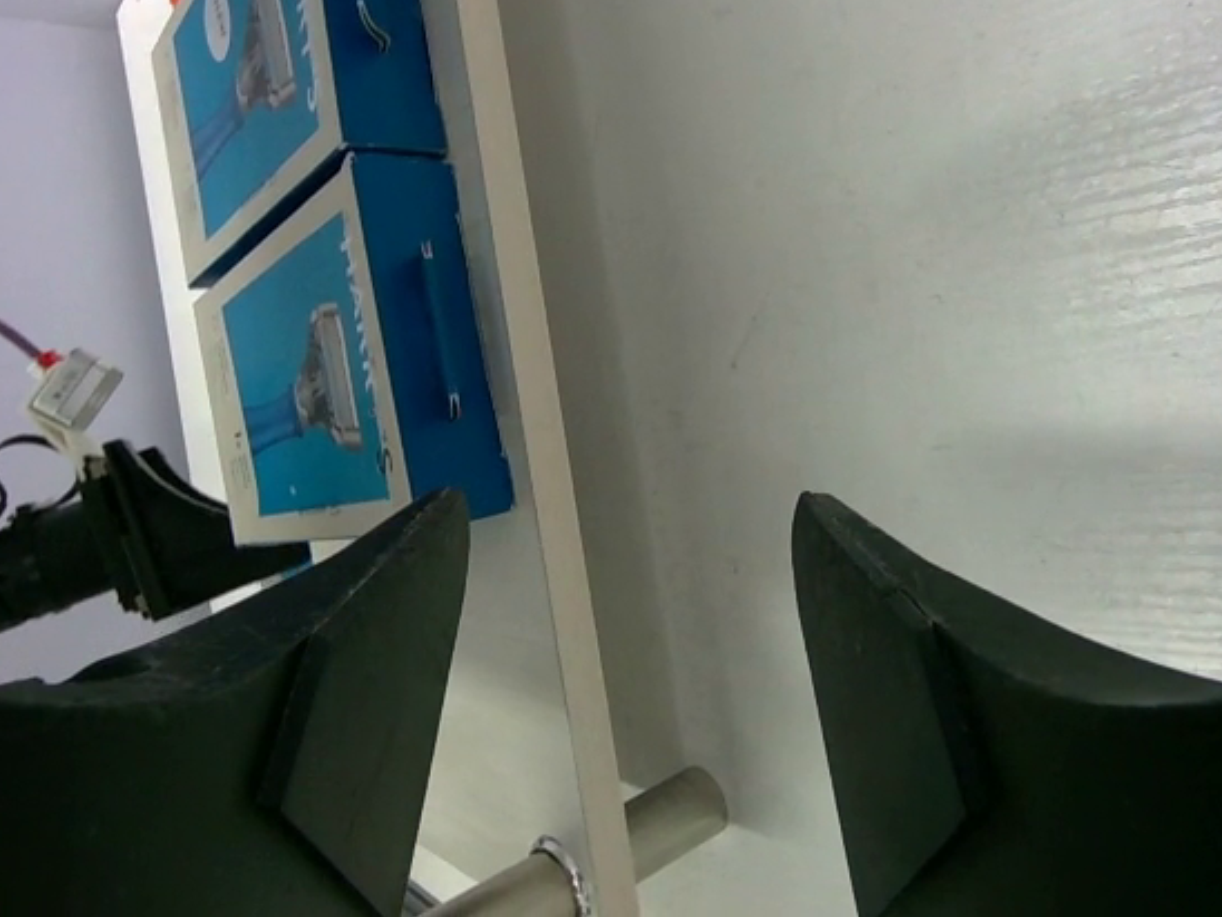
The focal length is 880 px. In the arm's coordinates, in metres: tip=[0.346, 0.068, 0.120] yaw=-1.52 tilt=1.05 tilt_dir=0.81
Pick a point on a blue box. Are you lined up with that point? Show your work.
Blue box: pixel (340, 340)
Where the gripper would land if lowered straight down: (955, 406)
Error right in the image ≈ -0.154 m
Error up in the image ≈ 0.008 m
Image right, in the arm's axes = (cos(yaw), sin(yaw)) = (cos(-1.52), sin(-1.52)) = (0.051, -0.999)
Image up, in the arm's axes = (-sin(yaw), cos(yaw)) = (0.999, 0.051)
Move = error right × image right + error up × image up = -0.154 × (0.051, -0.999) + 0.008 × (0.999, 0.051) = (0.000, 0.154) m
New position = tip + move = (0.346, 0.068) + (0.000, 0.154) = (0.346, 0.222) m
Length of the move = √(0.000² + 0.154²) = 0.154 m
Lined up (within 0.02 m)? 0.154 ≥ 0.02, so no
